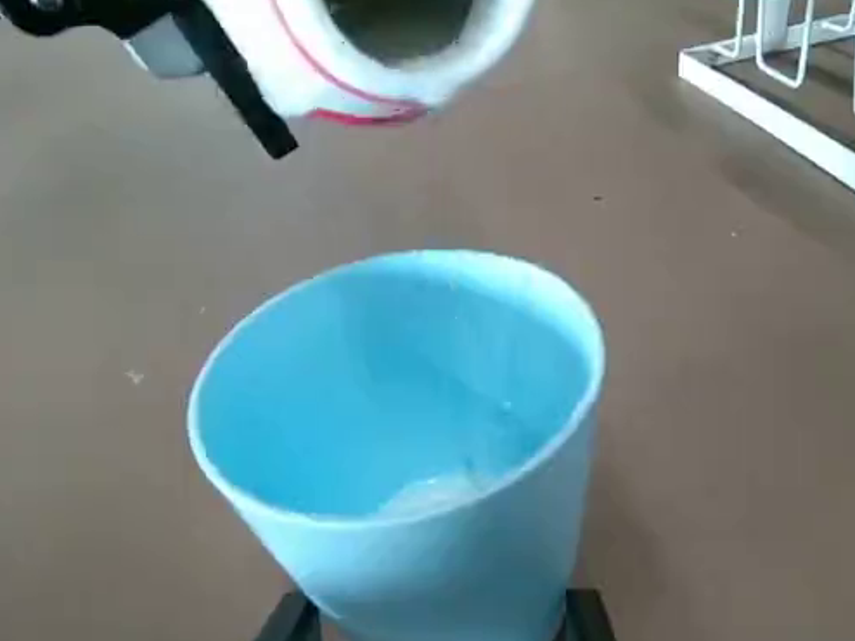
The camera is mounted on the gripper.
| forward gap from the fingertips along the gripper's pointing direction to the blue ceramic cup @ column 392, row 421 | 19 mm. |
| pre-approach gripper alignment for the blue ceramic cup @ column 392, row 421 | Left 15 mm; up 41 mm. |
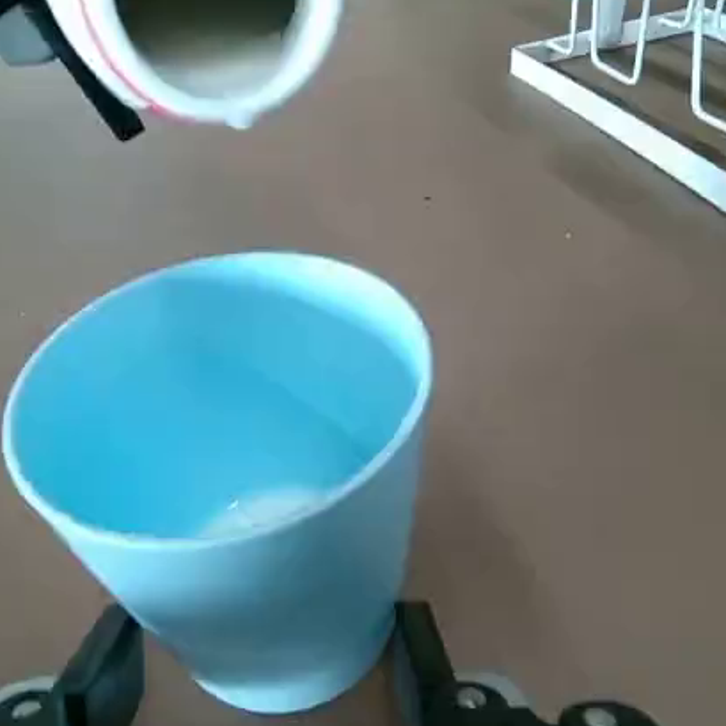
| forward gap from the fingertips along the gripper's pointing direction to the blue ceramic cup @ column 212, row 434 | 16 mm. |
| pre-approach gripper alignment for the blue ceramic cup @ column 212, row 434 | Left 16 mm; up 41 mm. |
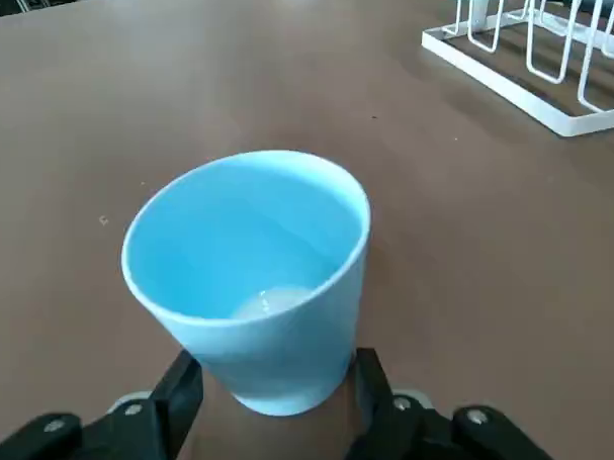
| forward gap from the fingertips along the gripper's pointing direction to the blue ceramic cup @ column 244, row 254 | 14 mm. |
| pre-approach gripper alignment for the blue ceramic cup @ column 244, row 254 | Left 16 mm; up 40 mm. |
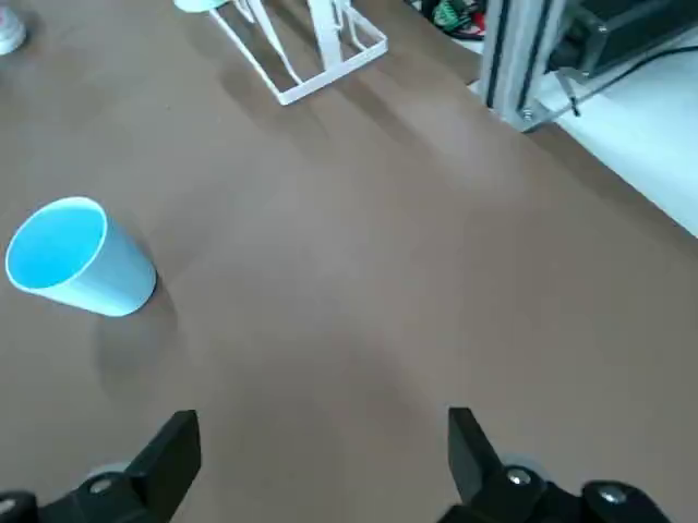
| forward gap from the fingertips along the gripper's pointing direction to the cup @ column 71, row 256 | 192 mm. |
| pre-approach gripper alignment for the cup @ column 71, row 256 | Left 220 mm; up 38 mm. |
